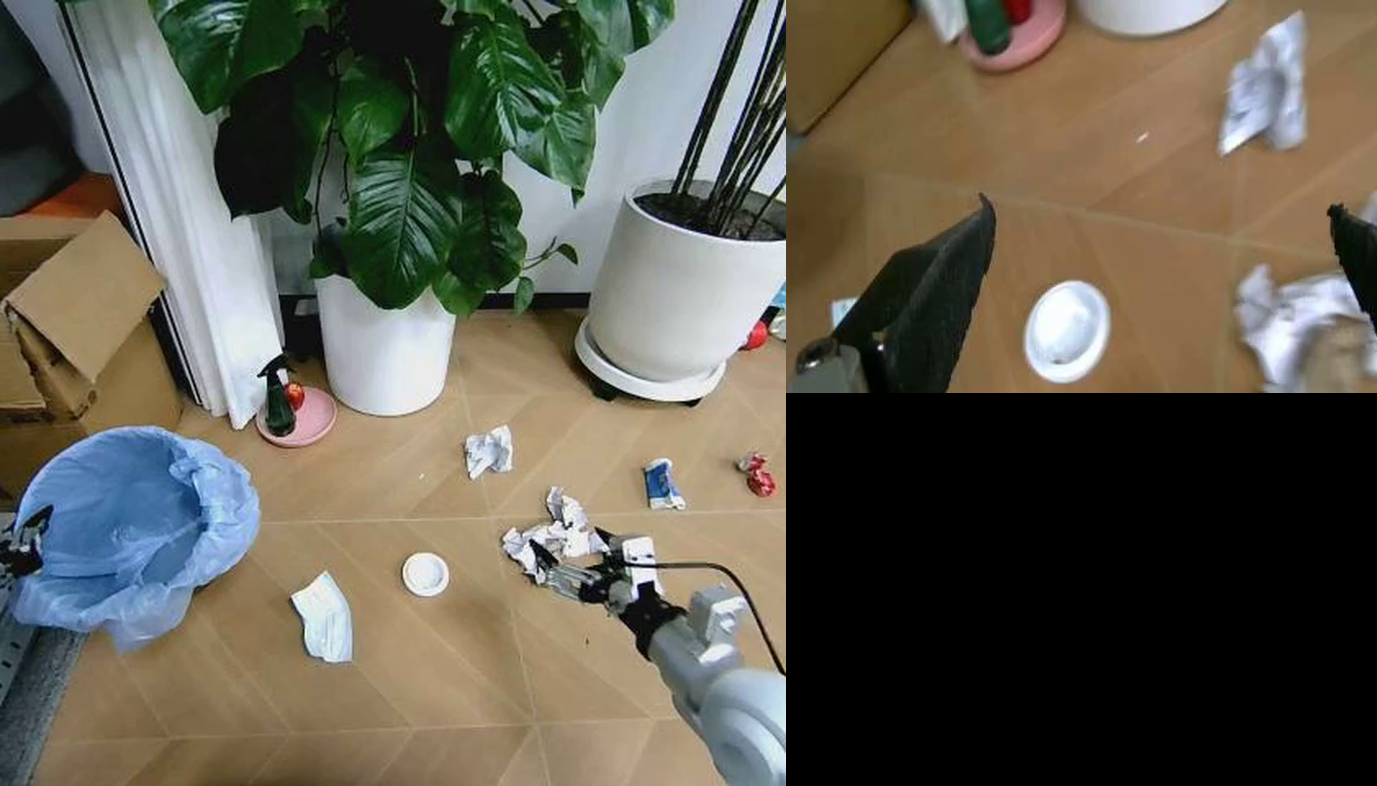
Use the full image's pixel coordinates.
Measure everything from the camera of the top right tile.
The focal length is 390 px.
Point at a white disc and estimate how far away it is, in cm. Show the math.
Location: (1065, 331)
Edge pixels: (1024, 331), (1109, 331)
Apparent span = 1109 - 1024 = 85 px
Real span ≈ 9.4 cm
Distance from the camera = focal length · real span / apparent span = 390 · 9.4 / 85 = 43.1 cm
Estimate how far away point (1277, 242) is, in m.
0.455
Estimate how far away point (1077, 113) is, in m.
0.635
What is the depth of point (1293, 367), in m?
0.364
